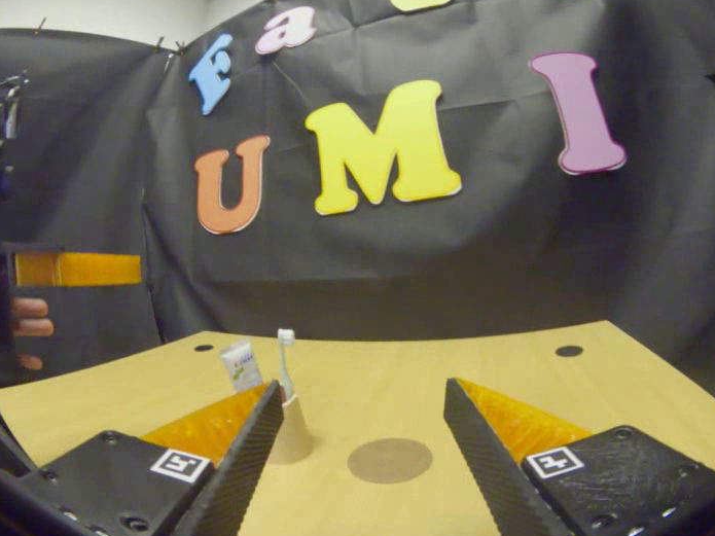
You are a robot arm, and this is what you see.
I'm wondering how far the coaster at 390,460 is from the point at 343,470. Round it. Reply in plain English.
The distance from the point at 343,470 to the coaster at 390,460 is 2 inches.
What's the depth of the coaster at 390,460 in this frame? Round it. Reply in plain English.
The coaster at 390,460 has a depth from the camera of 12 inches.
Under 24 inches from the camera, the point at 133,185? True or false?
false
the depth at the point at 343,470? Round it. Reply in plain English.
The distance between the camera and the point at 343,470 comes out to 12 inches.
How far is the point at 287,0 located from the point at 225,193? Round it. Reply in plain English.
Between the point at 287,0 and the point at 225,193, the distance is 35 inches.
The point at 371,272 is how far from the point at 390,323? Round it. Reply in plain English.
A straight line from the point at 390,323 to the point at 371,272 would be 5 inches long.
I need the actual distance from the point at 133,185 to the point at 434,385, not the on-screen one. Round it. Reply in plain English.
The distance from the point at 133,185 to the point at 434,385 is 52 inches.
